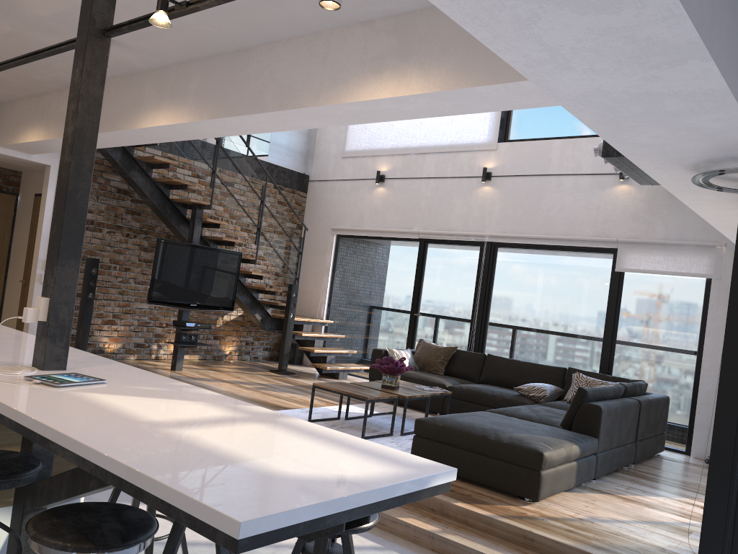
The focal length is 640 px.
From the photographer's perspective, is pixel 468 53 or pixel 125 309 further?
pixel 125 309

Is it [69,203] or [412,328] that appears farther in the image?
[412,328]

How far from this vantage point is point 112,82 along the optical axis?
519cm

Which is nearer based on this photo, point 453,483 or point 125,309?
point 453,483

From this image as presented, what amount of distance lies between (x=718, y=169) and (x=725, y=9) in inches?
54.8

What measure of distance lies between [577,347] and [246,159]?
5173 millimetres

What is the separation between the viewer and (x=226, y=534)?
1.28m

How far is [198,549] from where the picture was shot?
3.23m

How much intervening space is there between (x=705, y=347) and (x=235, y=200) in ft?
17.9

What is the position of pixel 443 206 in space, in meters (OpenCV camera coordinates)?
(0.99, -1.06, 8.49)

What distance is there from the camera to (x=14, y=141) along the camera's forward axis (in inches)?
248

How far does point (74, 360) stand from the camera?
297 centimetres

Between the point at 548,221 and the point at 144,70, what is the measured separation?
4.75 m

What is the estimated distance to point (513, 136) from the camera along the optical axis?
8.01 metres

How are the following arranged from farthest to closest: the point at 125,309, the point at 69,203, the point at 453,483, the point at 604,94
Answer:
the point at 125,309
the point at 453,483
the point at 69,203
the point at 604,94

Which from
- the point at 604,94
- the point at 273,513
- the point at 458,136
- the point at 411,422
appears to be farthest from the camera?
the point at 458,136

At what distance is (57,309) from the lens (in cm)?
262

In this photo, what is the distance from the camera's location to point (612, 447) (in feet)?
16.6

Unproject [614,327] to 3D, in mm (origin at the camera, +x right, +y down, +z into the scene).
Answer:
(2693, 450, 7014)

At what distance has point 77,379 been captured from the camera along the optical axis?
243cm

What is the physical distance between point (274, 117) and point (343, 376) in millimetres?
5236

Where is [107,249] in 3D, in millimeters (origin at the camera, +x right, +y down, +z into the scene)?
(-3134, -441, 7644)

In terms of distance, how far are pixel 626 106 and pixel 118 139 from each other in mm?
4304
